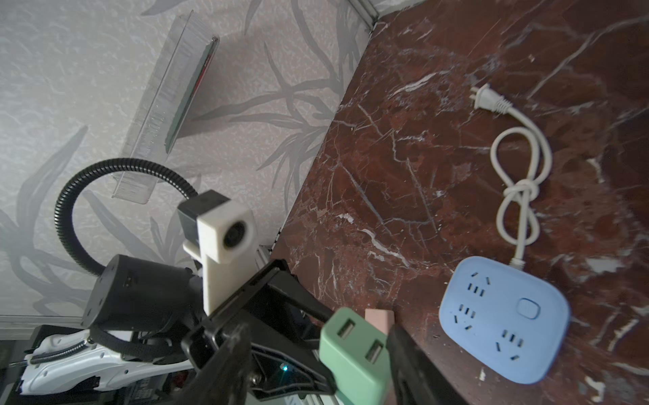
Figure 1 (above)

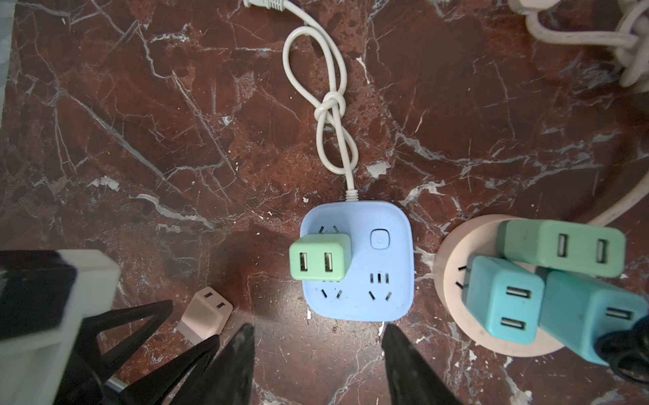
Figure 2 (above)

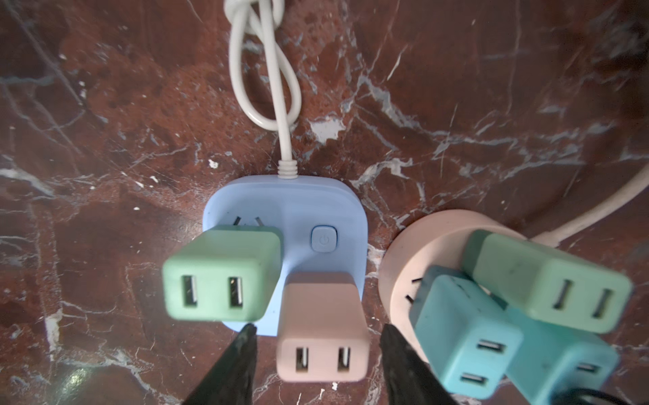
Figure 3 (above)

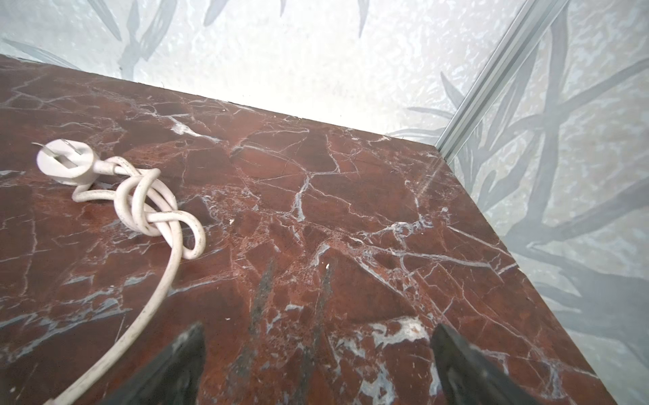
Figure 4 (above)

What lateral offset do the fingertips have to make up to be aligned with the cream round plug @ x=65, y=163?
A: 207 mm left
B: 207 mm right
A
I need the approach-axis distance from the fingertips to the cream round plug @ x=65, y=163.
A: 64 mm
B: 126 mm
B
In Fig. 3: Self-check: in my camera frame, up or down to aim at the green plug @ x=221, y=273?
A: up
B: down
A
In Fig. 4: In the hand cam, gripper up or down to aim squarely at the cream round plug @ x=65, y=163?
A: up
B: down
A
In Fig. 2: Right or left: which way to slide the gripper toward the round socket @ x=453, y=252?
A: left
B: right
B
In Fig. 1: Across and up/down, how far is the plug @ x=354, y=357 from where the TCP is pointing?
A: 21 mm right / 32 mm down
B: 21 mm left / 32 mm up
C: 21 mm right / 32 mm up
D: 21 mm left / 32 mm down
A
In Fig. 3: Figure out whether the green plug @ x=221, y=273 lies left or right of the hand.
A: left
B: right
A
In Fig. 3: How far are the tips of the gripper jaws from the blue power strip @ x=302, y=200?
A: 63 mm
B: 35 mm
A
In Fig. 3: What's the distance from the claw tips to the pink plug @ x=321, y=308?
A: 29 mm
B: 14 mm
B
